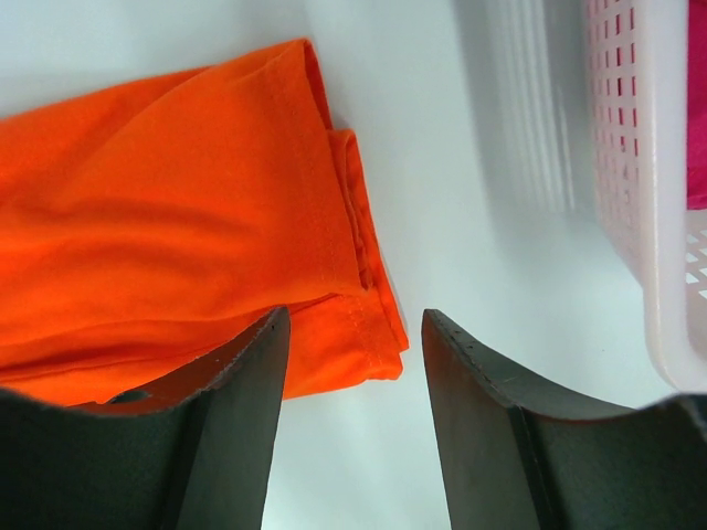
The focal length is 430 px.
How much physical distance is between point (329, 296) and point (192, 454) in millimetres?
168

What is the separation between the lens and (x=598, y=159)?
0.20 m

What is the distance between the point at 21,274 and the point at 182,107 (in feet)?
0.41

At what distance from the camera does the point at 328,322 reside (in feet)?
0.77

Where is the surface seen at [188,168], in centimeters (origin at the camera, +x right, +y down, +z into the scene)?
(-8.1, -4.8, 20.6)

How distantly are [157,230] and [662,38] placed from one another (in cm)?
20.9

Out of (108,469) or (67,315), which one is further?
(67,315)

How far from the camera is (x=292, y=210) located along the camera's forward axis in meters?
0.21

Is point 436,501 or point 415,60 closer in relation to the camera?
point 415,60

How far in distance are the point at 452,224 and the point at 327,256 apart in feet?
0.24

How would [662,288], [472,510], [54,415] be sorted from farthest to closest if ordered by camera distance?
[662,288] → [472,510] → [54,415]

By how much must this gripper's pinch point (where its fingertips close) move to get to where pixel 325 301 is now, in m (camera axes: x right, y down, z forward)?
(-0.017, 0.002, 0.083)

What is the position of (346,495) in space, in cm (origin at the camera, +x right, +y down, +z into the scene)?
(-0.9, 15.7, 29.6)

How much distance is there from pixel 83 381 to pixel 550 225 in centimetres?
27.6

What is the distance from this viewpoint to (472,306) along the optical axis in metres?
0.25

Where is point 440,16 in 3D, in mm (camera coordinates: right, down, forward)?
(39, -119, 203)

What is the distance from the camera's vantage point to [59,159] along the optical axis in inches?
8.32

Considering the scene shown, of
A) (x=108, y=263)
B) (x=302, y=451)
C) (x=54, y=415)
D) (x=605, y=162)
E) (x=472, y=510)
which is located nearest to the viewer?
(x=54, y=415)

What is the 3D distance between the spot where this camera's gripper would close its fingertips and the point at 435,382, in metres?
0.04

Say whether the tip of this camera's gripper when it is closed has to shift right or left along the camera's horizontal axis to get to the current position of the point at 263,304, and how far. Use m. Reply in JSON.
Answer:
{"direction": "left", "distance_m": 0.048}

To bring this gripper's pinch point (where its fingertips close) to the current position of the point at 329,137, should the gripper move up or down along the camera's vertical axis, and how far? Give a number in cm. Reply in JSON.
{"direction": "up", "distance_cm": 7.8}

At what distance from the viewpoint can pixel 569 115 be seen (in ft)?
0.72

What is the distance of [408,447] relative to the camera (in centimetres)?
28.3

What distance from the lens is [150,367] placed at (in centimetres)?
24.0

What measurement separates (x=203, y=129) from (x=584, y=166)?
0.639 ft

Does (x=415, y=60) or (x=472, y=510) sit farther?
(x=415, y=60)

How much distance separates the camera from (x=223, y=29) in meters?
0.20
